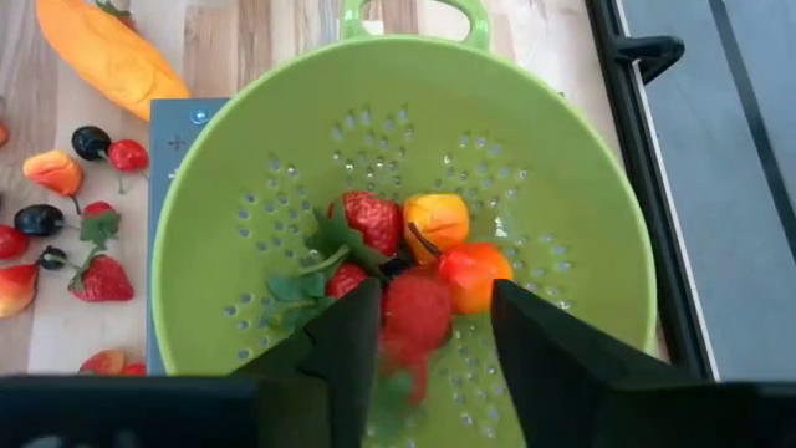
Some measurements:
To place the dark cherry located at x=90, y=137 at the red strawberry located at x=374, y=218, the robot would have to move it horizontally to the right in the image.
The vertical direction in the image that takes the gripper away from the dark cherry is down.
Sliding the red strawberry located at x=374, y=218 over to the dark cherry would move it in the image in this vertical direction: up.
